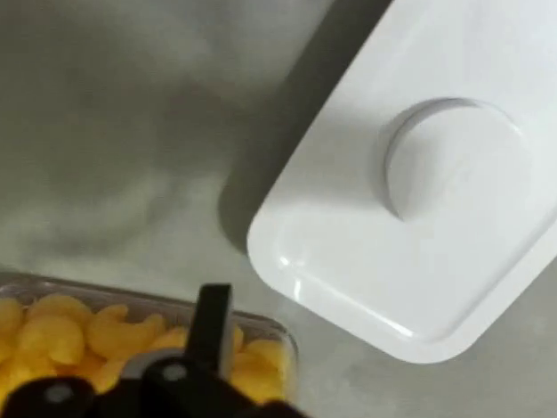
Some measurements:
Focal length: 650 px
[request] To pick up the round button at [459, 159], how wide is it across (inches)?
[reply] About 2.0 inches
